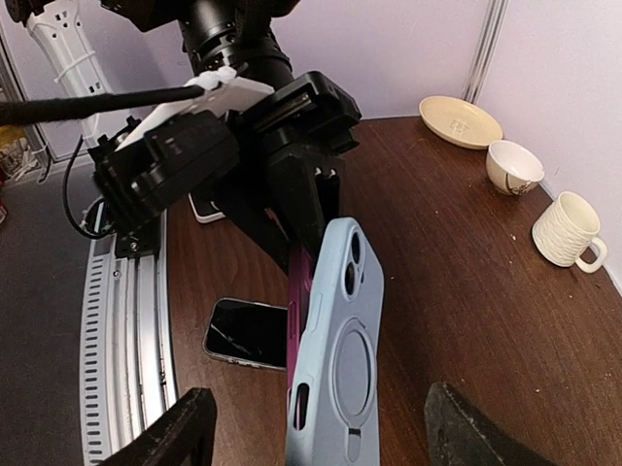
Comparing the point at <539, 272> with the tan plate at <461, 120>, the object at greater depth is the tan plate at <461, 120>.
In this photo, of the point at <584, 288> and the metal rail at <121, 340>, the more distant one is the point at <584, 288>.
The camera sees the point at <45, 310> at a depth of fourteen inches.
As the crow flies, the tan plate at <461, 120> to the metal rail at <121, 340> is thirty inches.
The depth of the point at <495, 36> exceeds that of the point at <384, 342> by nine inches.
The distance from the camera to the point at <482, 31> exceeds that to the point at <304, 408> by twenty inches.
